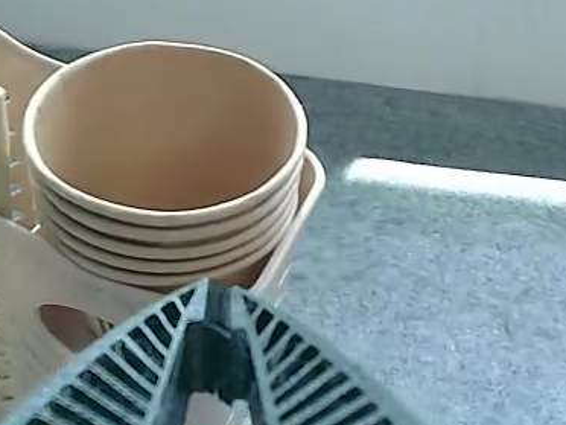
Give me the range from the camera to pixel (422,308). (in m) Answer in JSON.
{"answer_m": 0.388}
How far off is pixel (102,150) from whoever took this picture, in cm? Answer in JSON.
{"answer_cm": 21.1}
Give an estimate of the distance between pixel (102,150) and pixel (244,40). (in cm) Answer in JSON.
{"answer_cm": 32.9}
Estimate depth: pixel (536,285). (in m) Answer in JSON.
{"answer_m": 0.417}
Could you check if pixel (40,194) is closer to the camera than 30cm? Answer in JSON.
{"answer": true}
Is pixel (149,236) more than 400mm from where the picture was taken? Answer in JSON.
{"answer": false}
